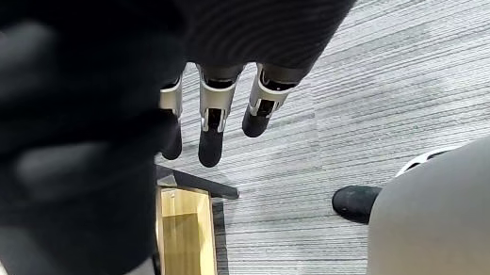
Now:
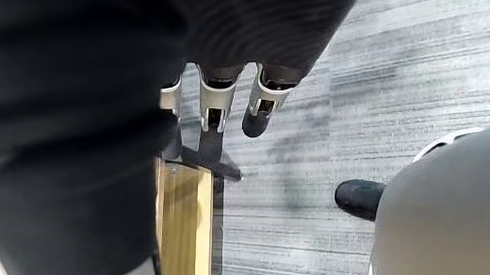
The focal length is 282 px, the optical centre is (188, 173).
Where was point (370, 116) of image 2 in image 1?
[356, 124]
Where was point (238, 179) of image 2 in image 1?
[236, 197]
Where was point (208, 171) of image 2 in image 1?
[206, 193]
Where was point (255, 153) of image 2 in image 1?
[250, 170]
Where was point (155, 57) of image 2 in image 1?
on the gripper
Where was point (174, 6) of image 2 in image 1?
on the gripper
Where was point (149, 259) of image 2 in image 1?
on the gripper
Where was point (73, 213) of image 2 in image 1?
on the gripper
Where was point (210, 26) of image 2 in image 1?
on the gripper
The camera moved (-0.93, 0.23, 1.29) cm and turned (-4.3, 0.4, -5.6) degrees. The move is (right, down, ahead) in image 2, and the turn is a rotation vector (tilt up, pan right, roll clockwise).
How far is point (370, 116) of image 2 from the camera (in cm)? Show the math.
Match in image 1: (356, 124)
Lens distortion: small
With the camera's turn undone = (356, 124) rotated by (4.3, -0.4, 5.6) degrees = (361, 119)
Parallax in x = 361 - 370 = -9 px, too small to triangulate
Depth by eye ≈ 50.5 cm
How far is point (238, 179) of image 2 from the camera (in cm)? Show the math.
Match in image 1: (236, 197)
Lens distortion: small
With the camera's turn undone = (236, 197) rotated by (4.3, -0.4, 5.6) degrees = (232, 180)
Parallax in x = 232 - 238 = -6 px, too small to triangulate
Depth by eye ≈ 61.8 cm
